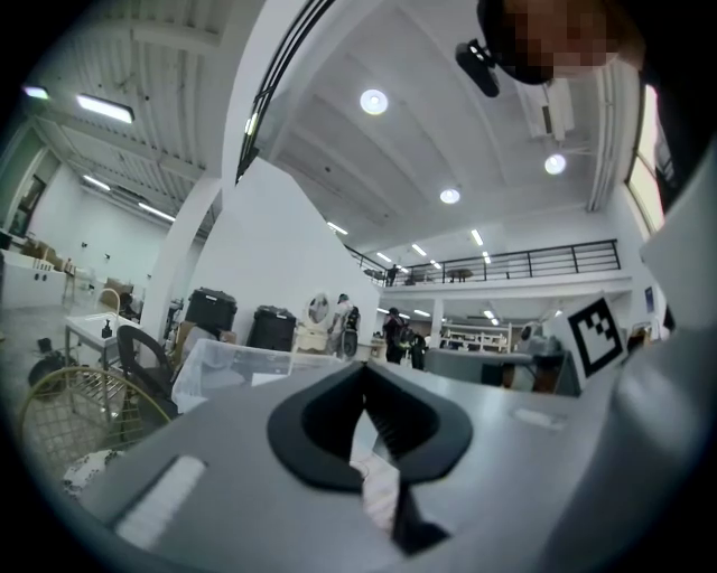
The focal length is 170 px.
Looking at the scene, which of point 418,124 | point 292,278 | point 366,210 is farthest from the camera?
point 366,210

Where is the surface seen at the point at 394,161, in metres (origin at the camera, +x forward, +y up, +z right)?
(4.849, 3.805, 1.126)

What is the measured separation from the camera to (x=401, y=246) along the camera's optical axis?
871.9 cm

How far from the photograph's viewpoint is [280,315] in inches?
80.36

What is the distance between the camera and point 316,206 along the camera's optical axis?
24.469 ft

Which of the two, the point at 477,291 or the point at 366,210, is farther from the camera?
the point at 366,210

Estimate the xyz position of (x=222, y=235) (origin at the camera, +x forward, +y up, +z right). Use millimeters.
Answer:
(2173, 656, -2169)

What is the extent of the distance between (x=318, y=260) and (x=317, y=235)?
522mm

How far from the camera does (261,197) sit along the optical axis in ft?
8.557

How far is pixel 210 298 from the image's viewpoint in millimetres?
1513

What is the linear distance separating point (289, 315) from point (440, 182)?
6.161 metres

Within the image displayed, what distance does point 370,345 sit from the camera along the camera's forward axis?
344.2 cm

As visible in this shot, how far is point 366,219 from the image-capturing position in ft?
25.674

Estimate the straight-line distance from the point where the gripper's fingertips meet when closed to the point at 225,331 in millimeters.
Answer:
2143

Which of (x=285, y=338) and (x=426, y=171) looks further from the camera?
(x=426, y=171)

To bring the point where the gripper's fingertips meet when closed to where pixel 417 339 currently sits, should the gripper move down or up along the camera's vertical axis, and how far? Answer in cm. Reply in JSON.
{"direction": "down", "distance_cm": 62.2}

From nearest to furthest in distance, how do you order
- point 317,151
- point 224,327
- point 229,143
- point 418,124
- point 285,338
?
point 229,143 → point 224,327 → point 285,338 → point 418,124 → point 317,151

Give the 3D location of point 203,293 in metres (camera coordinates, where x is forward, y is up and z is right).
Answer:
(1.477, -0.186, -1.758)

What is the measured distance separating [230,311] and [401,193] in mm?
6464

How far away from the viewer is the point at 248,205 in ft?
8.039

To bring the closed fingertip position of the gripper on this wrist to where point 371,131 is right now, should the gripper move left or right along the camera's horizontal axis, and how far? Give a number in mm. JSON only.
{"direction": "right", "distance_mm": 308}

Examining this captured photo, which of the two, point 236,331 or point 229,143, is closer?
point 229,143

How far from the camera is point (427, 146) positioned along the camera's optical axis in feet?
13.415

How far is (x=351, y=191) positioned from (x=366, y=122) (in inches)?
111.66

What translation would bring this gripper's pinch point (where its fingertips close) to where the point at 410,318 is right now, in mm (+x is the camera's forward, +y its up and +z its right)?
(8074, -2031, 2517)

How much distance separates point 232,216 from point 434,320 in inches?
214.93

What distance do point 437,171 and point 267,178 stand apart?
5089 millimetres
